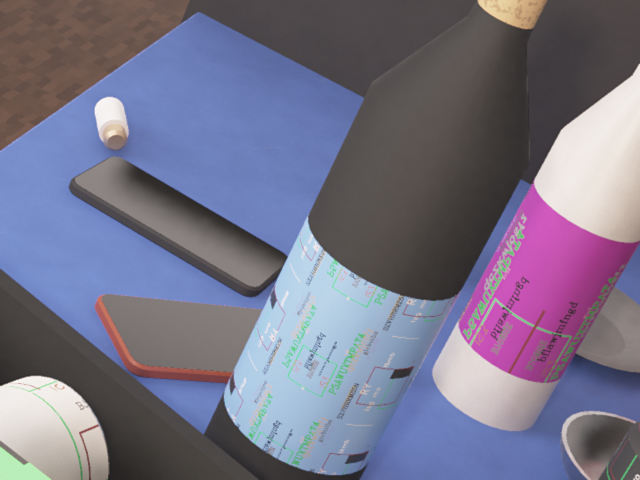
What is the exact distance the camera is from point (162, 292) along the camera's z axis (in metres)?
1.069

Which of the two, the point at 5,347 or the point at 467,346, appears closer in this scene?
the point at 5,347

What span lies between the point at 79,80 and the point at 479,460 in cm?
183.7

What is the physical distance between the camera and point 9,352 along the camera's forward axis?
2.820ft

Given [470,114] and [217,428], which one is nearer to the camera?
[470,114]

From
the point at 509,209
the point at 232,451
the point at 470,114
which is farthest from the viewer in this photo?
the point at 509,209

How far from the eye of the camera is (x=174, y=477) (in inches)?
32.14

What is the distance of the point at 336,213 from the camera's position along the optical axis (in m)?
0.845

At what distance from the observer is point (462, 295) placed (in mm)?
1243

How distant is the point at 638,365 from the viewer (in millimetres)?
1233

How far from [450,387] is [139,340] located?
22.0 centimetres

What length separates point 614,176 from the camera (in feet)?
3.335

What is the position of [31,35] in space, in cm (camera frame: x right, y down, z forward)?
(-48.2, -34.2, 285.4)

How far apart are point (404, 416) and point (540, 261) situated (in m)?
0.128

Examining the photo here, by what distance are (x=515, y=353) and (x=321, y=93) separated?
456 millimetres

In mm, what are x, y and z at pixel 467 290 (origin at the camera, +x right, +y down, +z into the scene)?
(108, 37, 1253)

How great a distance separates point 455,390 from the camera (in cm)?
109.8
